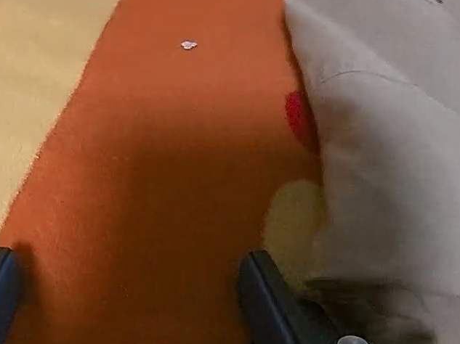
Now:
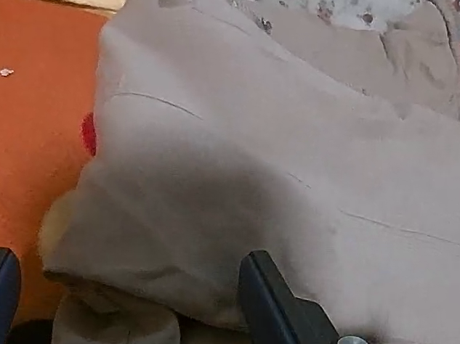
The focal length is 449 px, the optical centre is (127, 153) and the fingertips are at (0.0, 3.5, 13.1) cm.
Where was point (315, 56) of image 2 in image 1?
out of view
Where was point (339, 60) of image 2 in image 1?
out of view
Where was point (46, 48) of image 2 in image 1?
[222, 18]
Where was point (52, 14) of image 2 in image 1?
out of view
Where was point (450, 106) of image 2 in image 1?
out of view
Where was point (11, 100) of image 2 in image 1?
[201, 78]
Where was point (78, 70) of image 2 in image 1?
[264, 44]
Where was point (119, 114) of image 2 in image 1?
[357, 95]
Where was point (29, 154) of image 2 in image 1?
[235, 141]
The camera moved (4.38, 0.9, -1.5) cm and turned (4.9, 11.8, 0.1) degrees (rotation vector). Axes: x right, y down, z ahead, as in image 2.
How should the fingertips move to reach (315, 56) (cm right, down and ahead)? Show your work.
In image 1: out of view, so can't triangulate
Depth ≈ 24.1 cm
Right of the camera ≈ 10.9 cm
Down from the camera ≈ -5.7 cm
From the fingertips = (right, down, depth) - fingertips = (10.9, -5.7, 24.1) - (0.0, 3.5, 13.1) = (10.9, -9.2, 11.0) cm
Would the fingertips close on that exact spot? no
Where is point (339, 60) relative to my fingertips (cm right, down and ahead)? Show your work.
In image 1: out of view, so can't triangulate
Depth ≈ 24.3 cm
Right of the camera ≈ 12.6 cm
Down from the camera ≈ -5.6 cm
From the fingertips = (right, down, depth) - fingertips = (12.6, -5.6, 24.3) - (0.0, 3.5, 13.1) = (12.6, -9.1, 11.2) cm
Would the fingertips close on that exact spot? no
